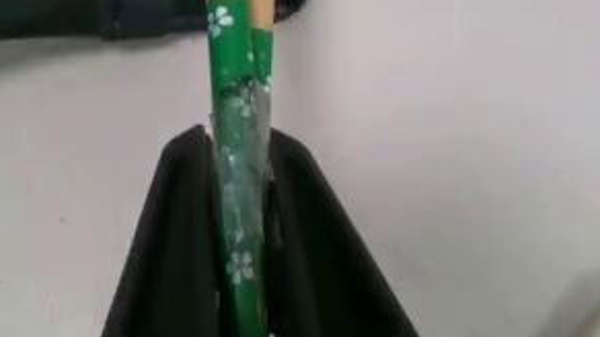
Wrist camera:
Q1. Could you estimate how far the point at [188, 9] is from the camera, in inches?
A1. The camera is 5.9 inches from the point at [188, 9].

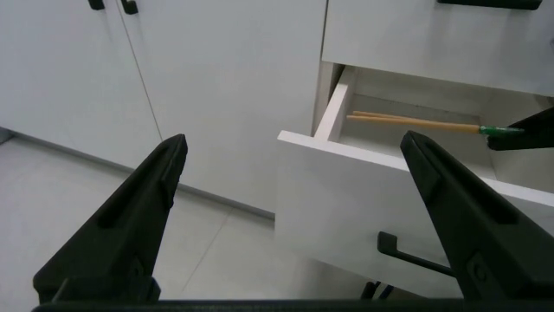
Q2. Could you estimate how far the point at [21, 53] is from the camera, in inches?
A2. The camera is 26.8 inches from the point at [21, 53].

